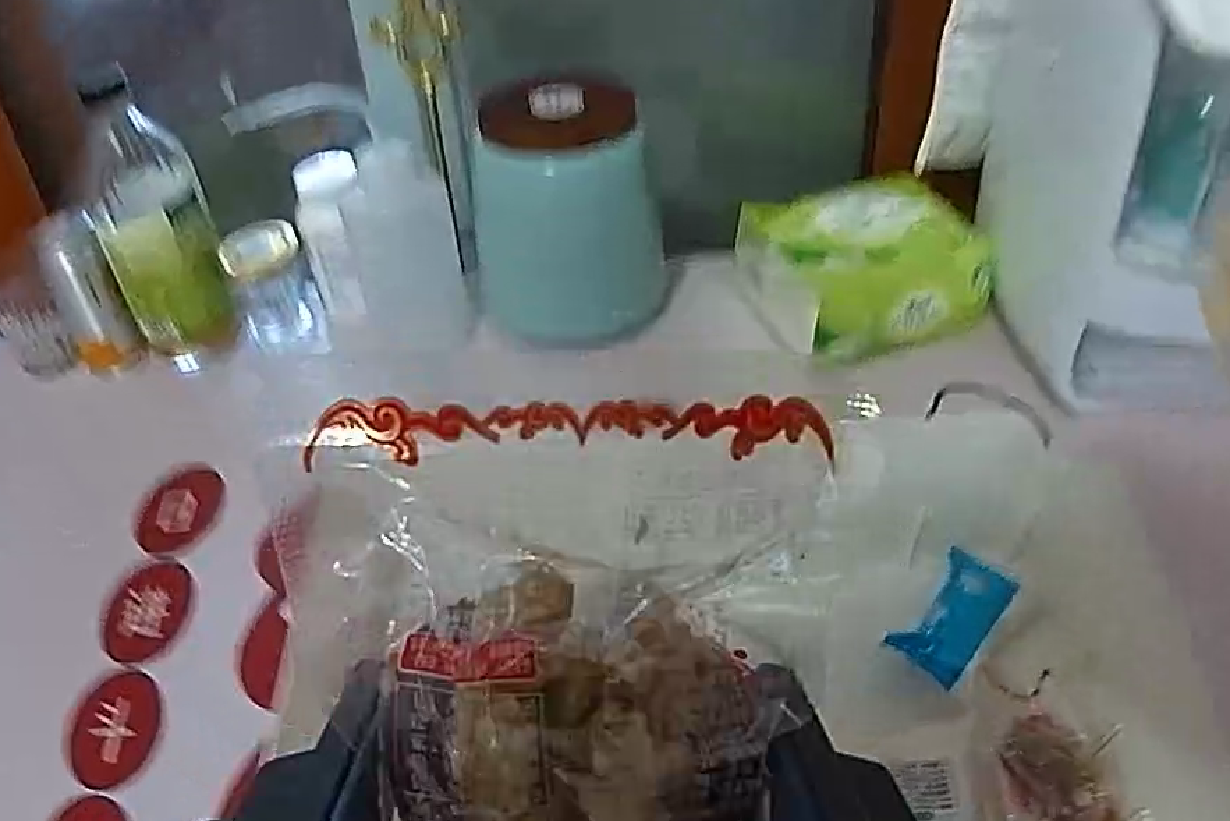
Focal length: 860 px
If you pull the green packet @ (857, 269) toward the centre of the photo, on which side of it are you, right or left?
Left.
Suppose an object were set at the exact midpoint of the teal canister and the green packet @ (857, 269). Would it show up left of the teal canister in the image?
No.
